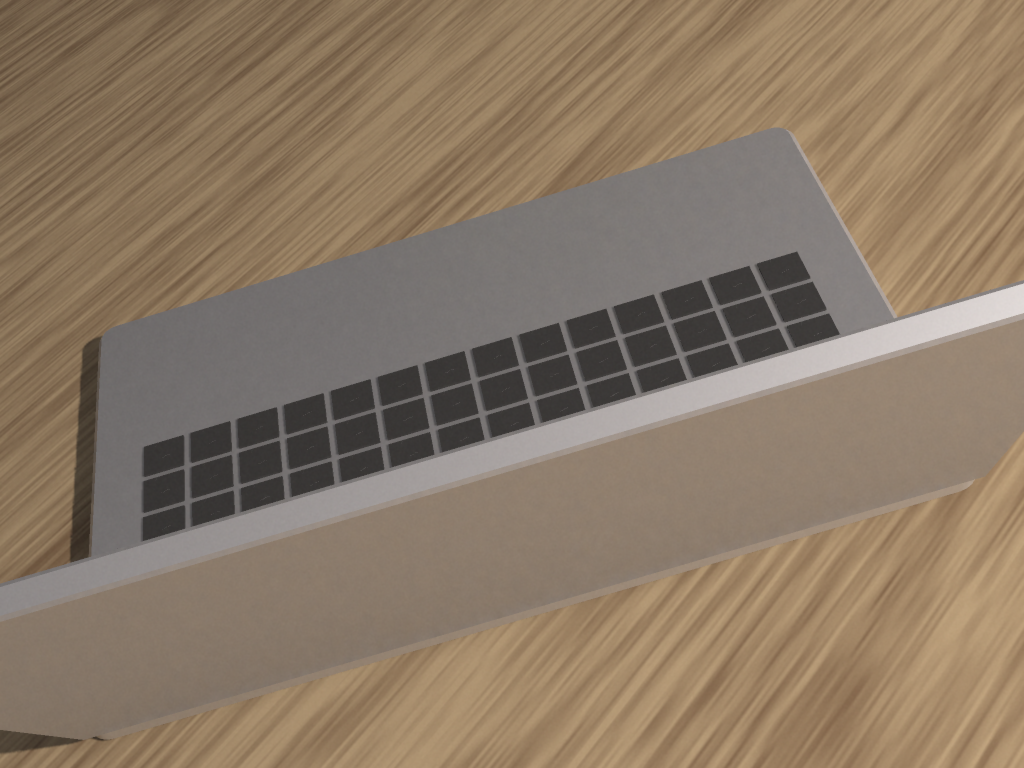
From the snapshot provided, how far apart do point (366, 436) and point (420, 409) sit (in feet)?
0.074

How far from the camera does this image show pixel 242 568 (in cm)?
33.3

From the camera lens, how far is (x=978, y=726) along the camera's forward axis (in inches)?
17.19

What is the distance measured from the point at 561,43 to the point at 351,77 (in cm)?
11.0

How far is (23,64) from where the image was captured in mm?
869

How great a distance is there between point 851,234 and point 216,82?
14.51 inches

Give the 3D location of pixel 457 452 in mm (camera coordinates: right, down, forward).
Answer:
(-11, 14, 317)

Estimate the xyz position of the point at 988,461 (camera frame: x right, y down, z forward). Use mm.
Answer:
(146, 24, 465)

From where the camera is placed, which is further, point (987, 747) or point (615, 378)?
point (615, 378)

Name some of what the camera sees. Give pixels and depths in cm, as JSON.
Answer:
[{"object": "laptop", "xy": [480, 372], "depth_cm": 57.4}]

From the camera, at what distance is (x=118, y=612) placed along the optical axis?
34.1 cm

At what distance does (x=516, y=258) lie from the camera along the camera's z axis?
61.9cm

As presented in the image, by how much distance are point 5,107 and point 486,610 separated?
1.660 ft

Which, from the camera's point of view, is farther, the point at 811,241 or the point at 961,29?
the point at 961,29

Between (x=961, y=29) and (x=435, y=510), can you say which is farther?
(x=961, y=29)

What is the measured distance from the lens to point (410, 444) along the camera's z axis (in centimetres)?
55.5

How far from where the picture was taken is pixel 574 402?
0.550m

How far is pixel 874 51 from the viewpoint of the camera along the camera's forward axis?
683 mm
